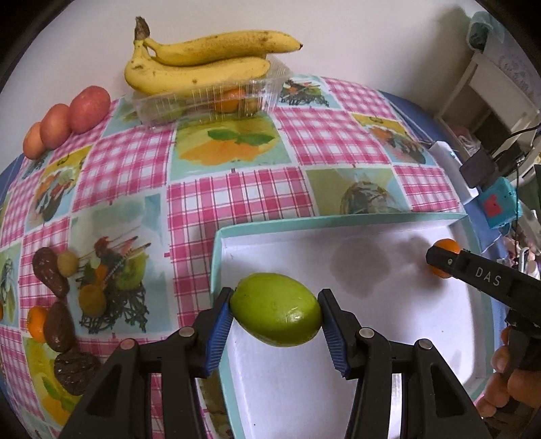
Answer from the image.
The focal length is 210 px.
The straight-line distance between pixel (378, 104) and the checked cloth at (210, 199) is 35.5 cm.
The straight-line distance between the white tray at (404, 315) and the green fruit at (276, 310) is 13.3 cm.
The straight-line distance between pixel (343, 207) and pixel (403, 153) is 15.2 cm.
